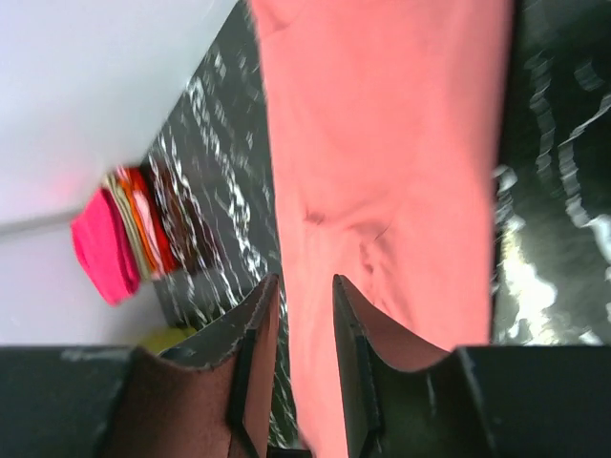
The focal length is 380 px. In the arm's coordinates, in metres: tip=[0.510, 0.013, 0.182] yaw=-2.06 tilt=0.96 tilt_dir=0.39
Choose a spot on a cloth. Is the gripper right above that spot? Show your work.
Cloth: pixel (385, 88)
Spot straight below the gripper: (488, 207)
Offset right in the picture ≈ -0.091 m
Offset up in the picture ≈ 0.081 m
Picture right, in the arm's axes = (cos(yaw), sin(yaw)) = (cos(-2.06), sin(-2.06)) = (-0.470, -0.883)
Picture up, in the arm's axes = (-sin(yaw), cos(yaw)) = (0.883, -0.470)
Move = offset right * picture right + offset up * picture up = -0.091 * (-0.470, -0.883) + 0.081 * (0.883, -0.470) = (0.114, 0.042) m
Target = tip + move = (0.510, 0.013) + (0.114, 0.042) = (0.624, 0.055) m
Length of the move = sqrt(0.114^2 + 0.042^2) = 0.121 m
Lined up (within 0.02 m)? 0.121 >= 0.02, so no
